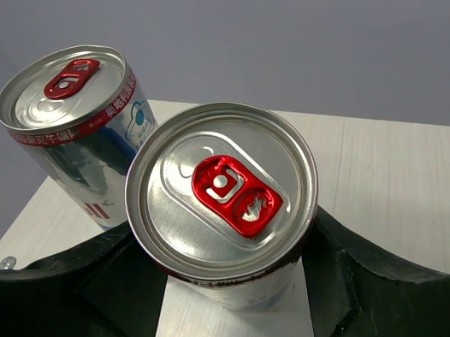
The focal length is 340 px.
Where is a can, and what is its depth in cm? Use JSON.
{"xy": [75, 109], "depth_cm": 11.6}
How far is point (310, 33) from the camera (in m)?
0.35
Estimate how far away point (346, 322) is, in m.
0.07
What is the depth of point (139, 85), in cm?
13.5
